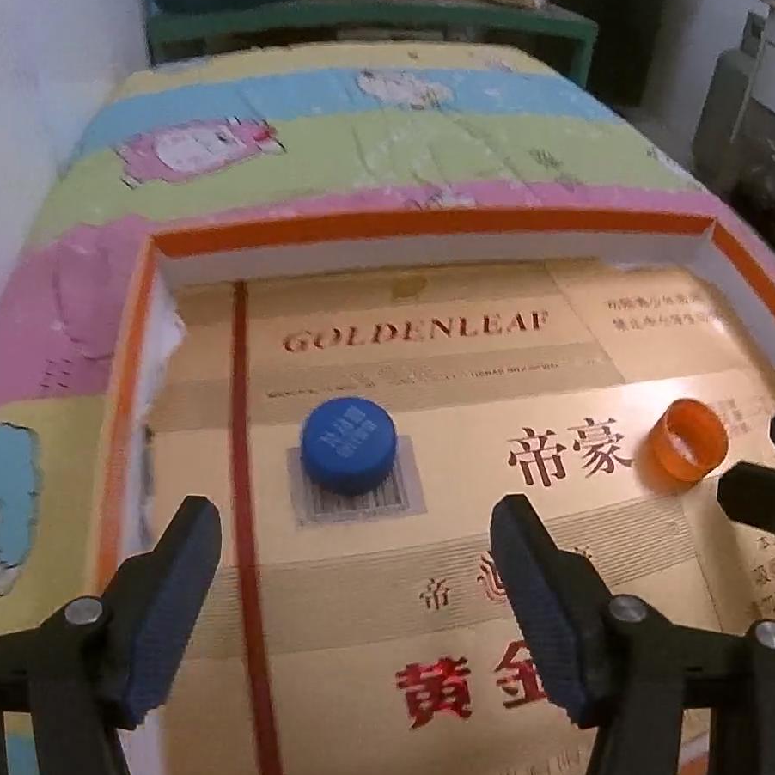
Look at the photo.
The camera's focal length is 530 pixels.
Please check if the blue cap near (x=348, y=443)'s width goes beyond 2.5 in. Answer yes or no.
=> No.
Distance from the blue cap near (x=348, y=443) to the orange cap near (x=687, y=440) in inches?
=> Approx. 5.1 in.
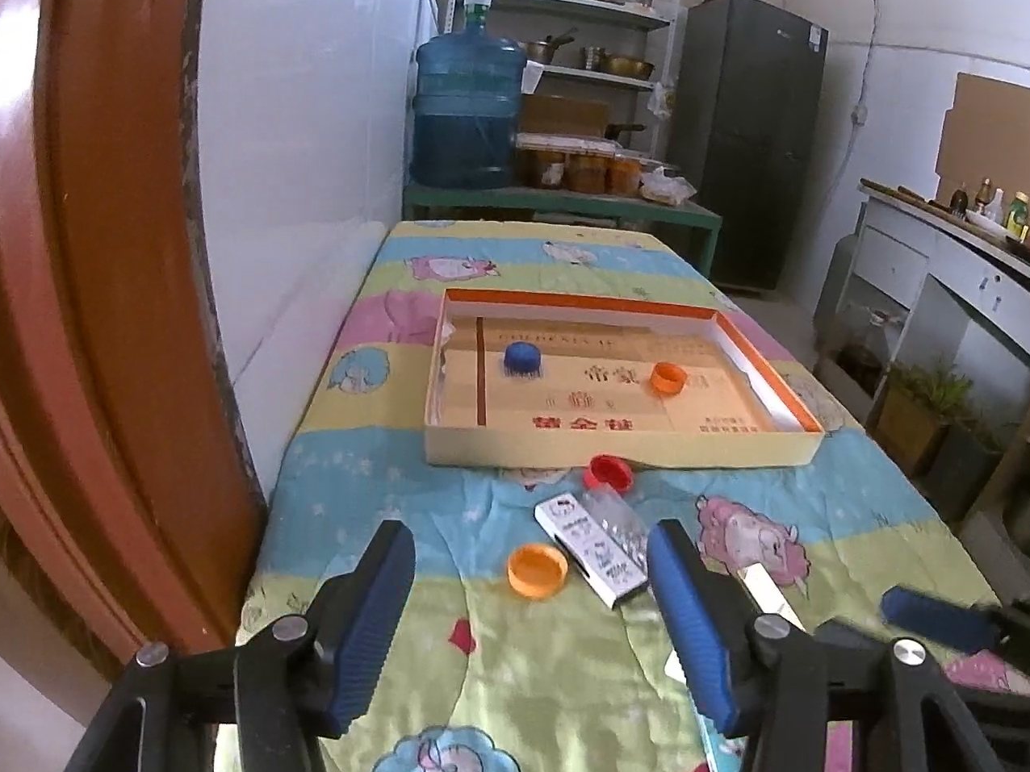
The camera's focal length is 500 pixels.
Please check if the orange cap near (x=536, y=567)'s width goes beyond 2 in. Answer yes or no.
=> No.
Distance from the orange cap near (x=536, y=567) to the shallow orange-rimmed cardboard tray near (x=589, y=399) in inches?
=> Approx. 6.8 in.
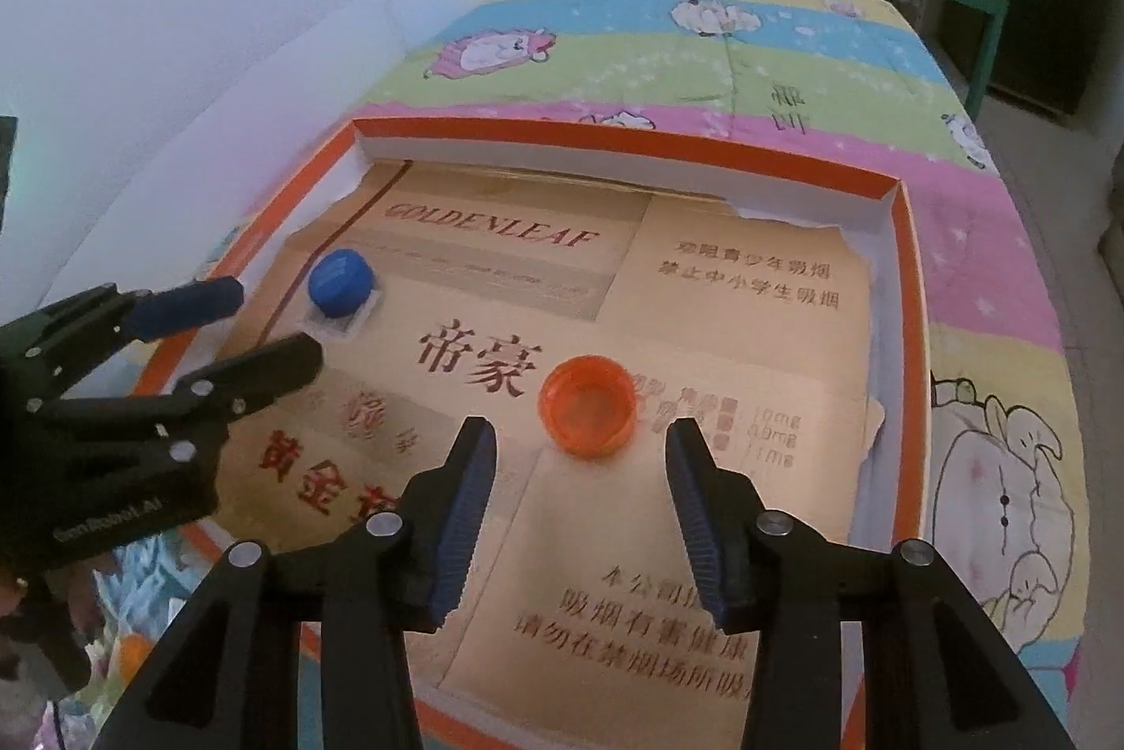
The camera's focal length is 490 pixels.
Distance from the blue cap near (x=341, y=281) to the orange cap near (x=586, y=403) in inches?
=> Approx. 4.6 in.
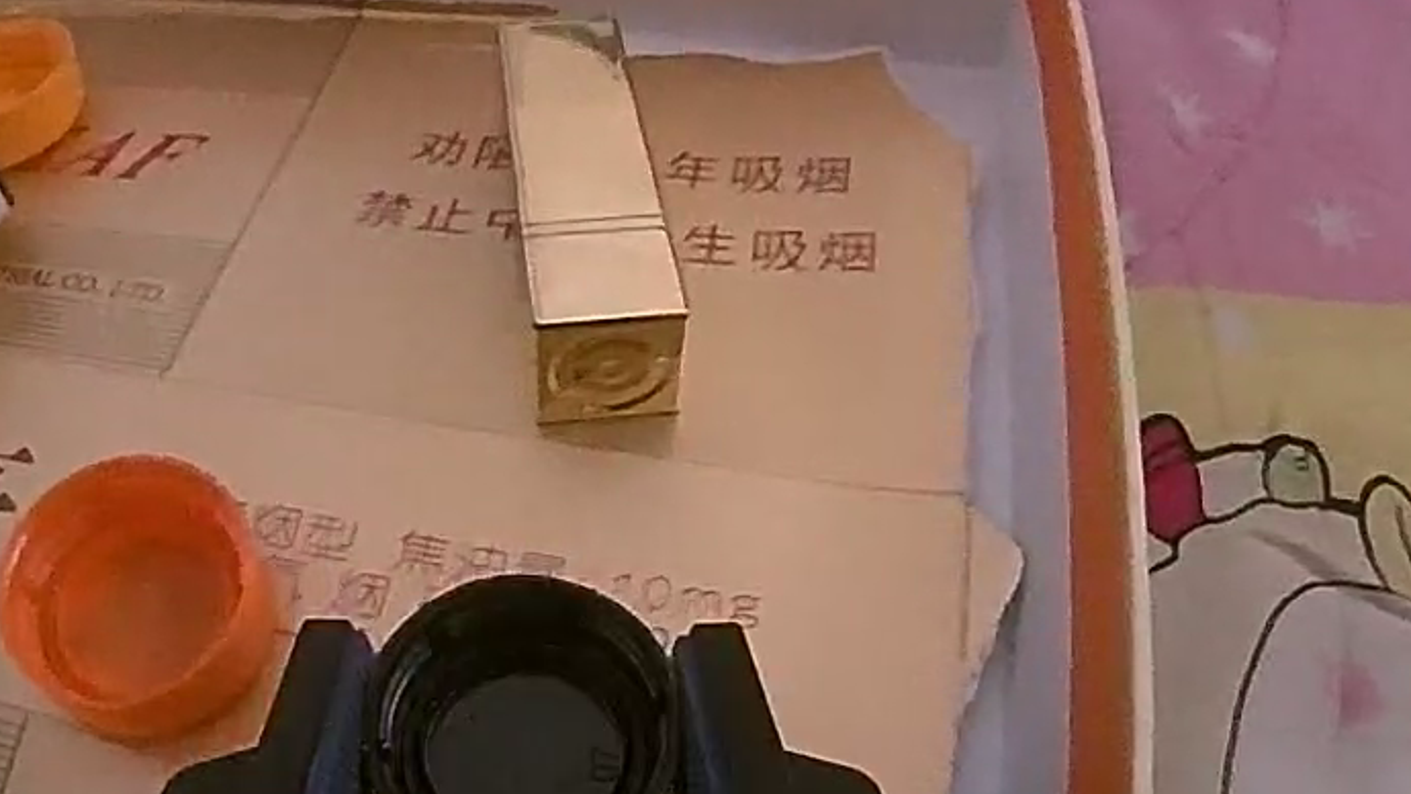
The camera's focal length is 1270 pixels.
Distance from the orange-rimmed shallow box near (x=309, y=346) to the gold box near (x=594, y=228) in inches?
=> Approx. 1.6 in.
